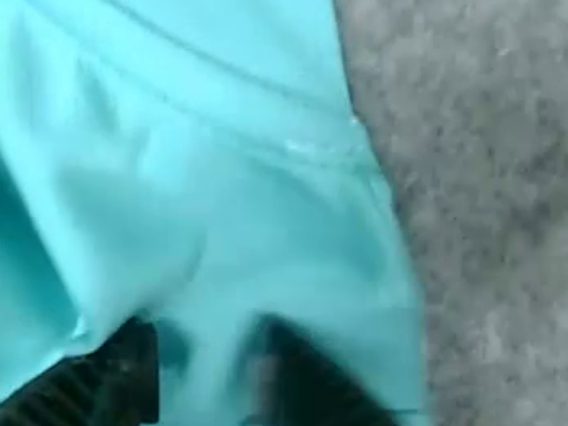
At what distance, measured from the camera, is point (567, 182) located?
123 mm

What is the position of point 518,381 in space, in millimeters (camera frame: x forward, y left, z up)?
(145, -44, -32)

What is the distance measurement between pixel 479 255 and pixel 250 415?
51 mm

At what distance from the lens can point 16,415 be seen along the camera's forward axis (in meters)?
0.10

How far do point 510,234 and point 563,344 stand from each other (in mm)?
28

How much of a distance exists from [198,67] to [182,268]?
3.5 centimetres

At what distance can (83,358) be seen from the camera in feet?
0.38

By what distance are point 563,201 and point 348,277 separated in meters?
0.04

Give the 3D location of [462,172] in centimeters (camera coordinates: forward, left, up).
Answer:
(12.1, -2.8, 0.6)

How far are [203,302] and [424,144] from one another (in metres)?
0.04

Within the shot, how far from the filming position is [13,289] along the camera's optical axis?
0.426ft

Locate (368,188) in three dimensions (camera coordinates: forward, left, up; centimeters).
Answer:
(12.0, -1.3, 0.4)

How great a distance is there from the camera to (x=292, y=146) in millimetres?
117

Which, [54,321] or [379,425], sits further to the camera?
[54,321]

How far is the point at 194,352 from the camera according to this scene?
0.431ft

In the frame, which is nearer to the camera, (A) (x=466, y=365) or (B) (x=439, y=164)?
(B) (x=439, y=164)

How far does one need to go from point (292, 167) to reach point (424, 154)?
21 mm

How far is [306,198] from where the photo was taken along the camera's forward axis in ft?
0.40

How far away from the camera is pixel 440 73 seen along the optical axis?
4.43 inches

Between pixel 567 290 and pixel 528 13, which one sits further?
pixel 567 290

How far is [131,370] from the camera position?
117 mm
